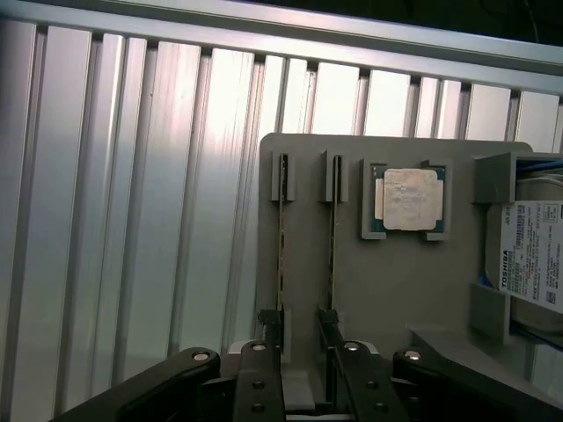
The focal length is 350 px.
The spot at (73, 174) closer than 0.15 metres to the lens? Answer yes or no. No
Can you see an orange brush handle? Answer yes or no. No
Is there a hard drive in view? Answer yes or no. Yes
If I'm looking through this camera, how far away is the gray holder @ (388, 290)? I need it in meters. Round it. 0.26
